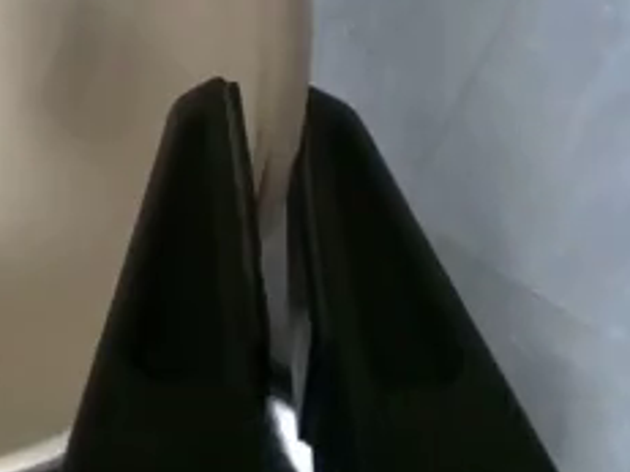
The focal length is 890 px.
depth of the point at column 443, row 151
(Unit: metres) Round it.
~0.66 metres.
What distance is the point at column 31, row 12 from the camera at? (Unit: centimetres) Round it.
~16 centimetres.
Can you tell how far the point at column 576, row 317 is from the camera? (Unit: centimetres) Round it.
~66 centimetres.
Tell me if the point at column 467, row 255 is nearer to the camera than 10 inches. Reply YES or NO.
NO.
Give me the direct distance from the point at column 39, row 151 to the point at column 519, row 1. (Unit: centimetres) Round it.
~54 centimetres.
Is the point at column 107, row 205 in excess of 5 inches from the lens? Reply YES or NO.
YES.
